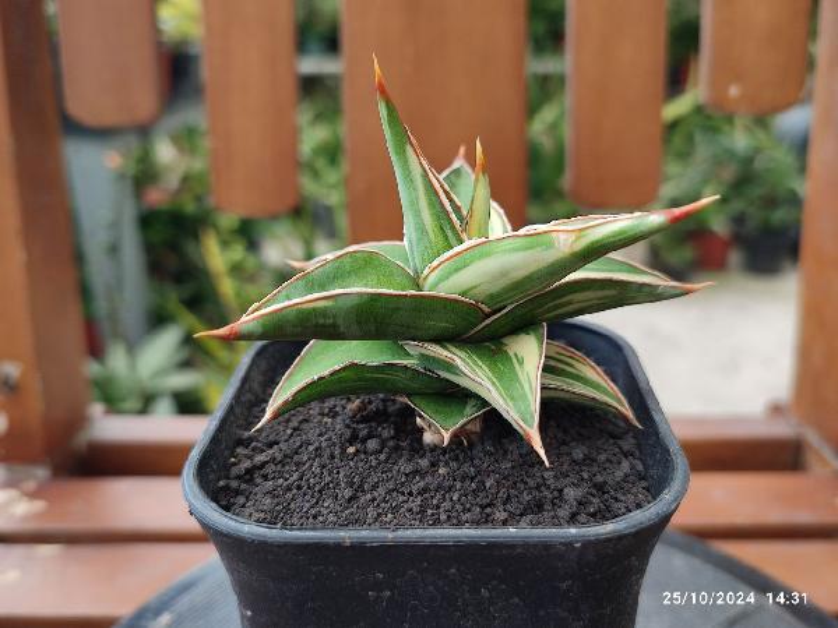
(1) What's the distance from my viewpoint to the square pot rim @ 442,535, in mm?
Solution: Its depth is about 297 mm.
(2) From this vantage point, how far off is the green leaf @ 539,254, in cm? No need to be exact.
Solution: About 30 cm.
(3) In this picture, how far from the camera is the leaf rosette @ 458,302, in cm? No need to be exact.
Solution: Roughly 30 cm.
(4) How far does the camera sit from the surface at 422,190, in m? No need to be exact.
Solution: Maybe 0.32 m.
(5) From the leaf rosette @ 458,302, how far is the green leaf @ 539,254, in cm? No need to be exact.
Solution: Approximately 2 cm.
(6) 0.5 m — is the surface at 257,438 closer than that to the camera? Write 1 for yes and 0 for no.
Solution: 1
